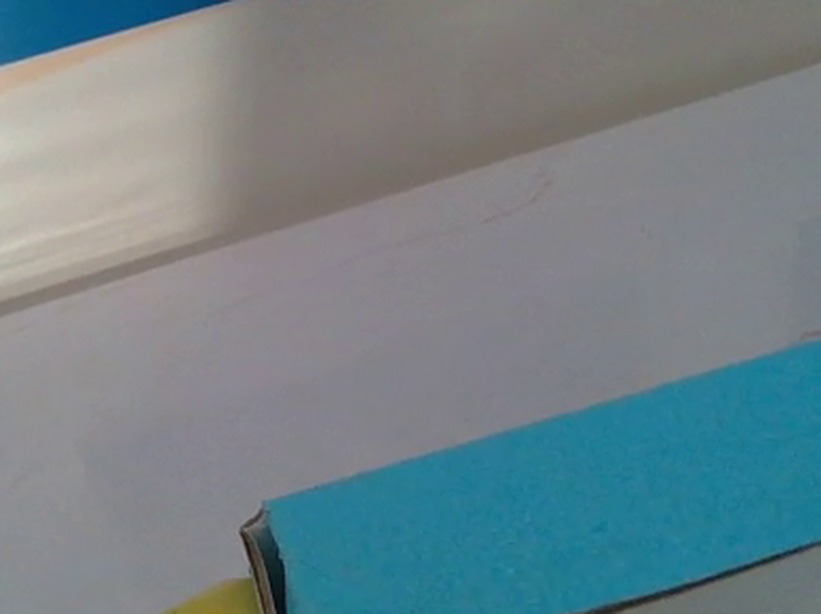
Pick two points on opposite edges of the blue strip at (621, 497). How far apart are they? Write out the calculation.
Actual size ≈ 1.7 cm
Endpoints: (595, 408), (650, 594)
Apparent size = sqrt((650 - 595)^2 + (594 - 408)^2) = 194 px
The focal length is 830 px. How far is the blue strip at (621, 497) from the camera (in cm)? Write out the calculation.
Depth = focal length * actual size / apparent size = 830 * 1.7 / 194 = 7.3 cm
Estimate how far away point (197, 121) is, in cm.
47.8
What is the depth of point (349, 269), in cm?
43.2
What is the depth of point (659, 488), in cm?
7.1
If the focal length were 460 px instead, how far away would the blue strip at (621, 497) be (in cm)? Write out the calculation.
Depth = focal length * actual size / apparent size = 460 * 1.7 / 194 = 4.0 cm
